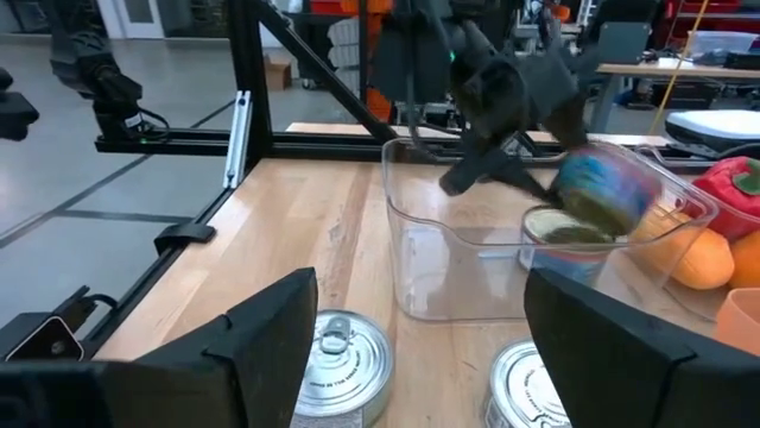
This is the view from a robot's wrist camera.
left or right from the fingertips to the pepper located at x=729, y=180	right
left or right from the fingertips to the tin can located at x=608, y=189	right
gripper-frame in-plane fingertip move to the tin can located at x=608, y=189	right by 18 cm, then down by 4 cm
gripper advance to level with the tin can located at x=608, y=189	21 cm
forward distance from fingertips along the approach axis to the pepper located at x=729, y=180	24 cm
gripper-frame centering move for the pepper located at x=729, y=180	right by 31 cm, then down by 4 cm
